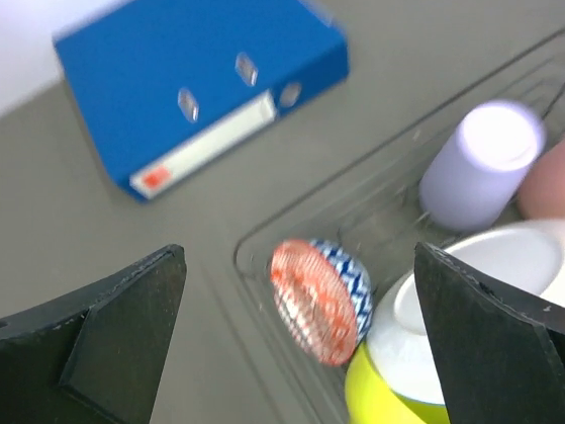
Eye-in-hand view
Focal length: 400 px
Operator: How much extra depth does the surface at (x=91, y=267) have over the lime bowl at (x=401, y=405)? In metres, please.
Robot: About 0.230 m
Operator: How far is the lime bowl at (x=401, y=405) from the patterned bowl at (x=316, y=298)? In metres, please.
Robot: About 0.106 m
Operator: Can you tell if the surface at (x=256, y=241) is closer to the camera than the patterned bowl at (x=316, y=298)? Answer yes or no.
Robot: No
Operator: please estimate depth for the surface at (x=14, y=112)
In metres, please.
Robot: About 0.608 m
